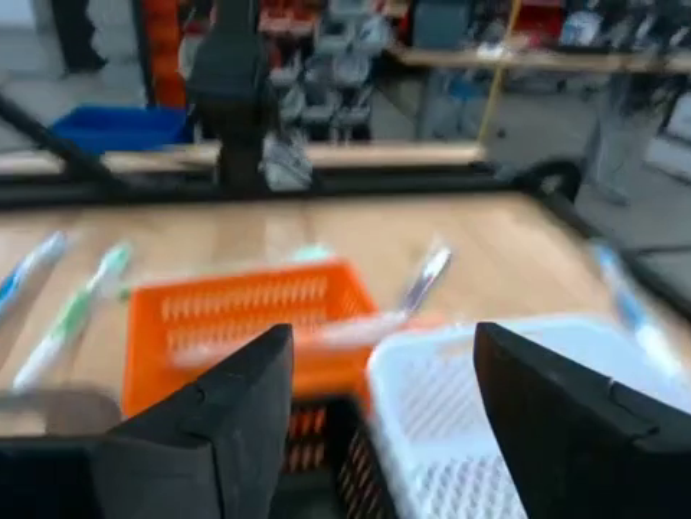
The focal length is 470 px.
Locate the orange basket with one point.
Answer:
(233, 345)

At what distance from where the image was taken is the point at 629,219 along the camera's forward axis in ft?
8.37

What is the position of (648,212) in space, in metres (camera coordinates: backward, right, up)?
(-2.641, 1.712, 0.264)

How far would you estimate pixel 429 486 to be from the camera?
0.857ft

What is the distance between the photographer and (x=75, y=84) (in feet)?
12.34

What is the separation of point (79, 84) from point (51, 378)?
427.1 cm

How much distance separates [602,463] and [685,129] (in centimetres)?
377.8

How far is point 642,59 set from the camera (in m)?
2.30

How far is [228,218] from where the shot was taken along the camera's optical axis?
0.51m

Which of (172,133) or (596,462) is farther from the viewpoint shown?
(172,133)

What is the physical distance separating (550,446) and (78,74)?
16.055 feet

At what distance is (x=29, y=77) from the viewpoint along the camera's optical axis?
3.83 m

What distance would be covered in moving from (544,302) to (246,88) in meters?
0.35

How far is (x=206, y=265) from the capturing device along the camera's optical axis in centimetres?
43.1

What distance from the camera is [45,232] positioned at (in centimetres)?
45.8

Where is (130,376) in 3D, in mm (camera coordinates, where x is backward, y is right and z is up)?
(-241, -113, -62)

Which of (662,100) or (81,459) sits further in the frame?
(662,100)

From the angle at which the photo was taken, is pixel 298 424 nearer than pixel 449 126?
Yes
